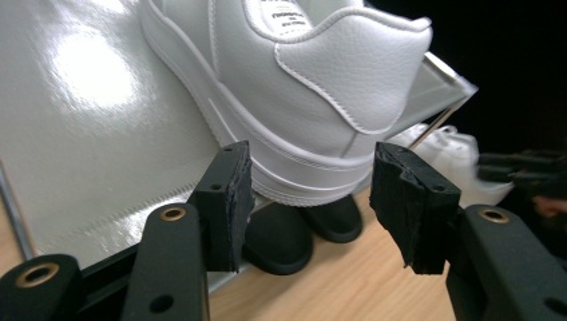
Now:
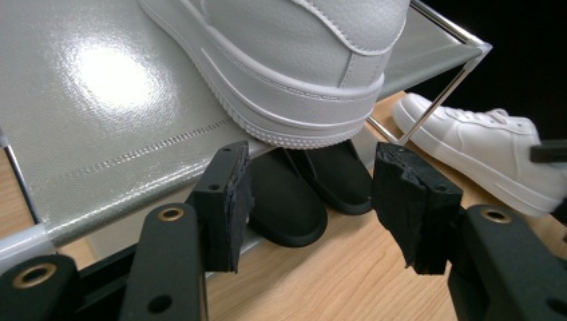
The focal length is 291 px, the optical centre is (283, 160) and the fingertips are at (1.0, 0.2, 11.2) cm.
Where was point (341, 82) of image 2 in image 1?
[345, 154]
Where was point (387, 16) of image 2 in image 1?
[391, 103]
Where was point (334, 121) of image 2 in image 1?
[333, 185]
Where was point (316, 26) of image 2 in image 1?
[326, 108]
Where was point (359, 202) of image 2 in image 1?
[346, 231]
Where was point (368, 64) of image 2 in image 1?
[370, 141]
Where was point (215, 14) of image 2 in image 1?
[228, 76]
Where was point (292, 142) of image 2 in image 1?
[293, 201]
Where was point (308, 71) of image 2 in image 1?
[315, 144]
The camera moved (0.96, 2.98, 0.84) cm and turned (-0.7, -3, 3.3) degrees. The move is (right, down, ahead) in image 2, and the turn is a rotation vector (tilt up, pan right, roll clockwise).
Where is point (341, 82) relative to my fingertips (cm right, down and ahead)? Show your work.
Same point in image 1: (345, 154)
Lens distortion: small
Without the rotation = (345, 154) rotated by (0.7, 3, -3.3) degrees = (361, 146)
Disparity in y = 146 - 82 = 64 px
Pixels from centre = 146 - 160 = -14 px
Depth = (focal length * move down - pixels from centre * move ahead) / disparity = (291 * 2.98 - (-14) * 0.84) / 64 = (867.18 - (-11.76)) / 64 = 878.94 / 64 = 13.7 cm
Right of the camera = (x - centre x) * depth / focal length = (341 - 283) * 13.7 / 291 = 2.7 cm
Down from the camera = (y - centre y) * depth / focal length = (82 - 160) * 13.7 / 291 = -3.7 cm
From the fingertips = (right, down, depth) - fingertips = (2.7, -3.7, 13.7) - (1.0, 0.2, 11.2) = (1.7, -3.9, 2.5) cm
Between the fingers? no
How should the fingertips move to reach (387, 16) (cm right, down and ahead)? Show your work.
Same point in image 1: (391, 103)
Lens distortion: small
Without the rotation = (391, 103) rotated by (0.7, 3, -3.3) degrees = (405, 91)
Disparity in y = 91 - 16 = 75 px
Pixels from centre = 91 - 160 = -69 px
Depth = (focal length * move down - pixels from centre * move ahead) / disparity = (291 * 2.98 - (-69) * 0.84) / 75 = (867.18 - (-57.96)) / 75 = 925.14 / 75 = 12.3 cm
Right of the camera = (x - centre x) * depth / focal length = (387 - 283) * 12.3 / 291 = 4.4 cm
Down from the camera = (y - centre y) * depth / focal length = (16 - 160) * 12.3 / 291 = -6.1 cm
From the fingertips = (right, down, depth) - fingertips = (4.4, -6.1, 12.3) - (1.0, 0.2, 11.2) = (3.4, -6.3, 1.1) cm
Between the fingers? no
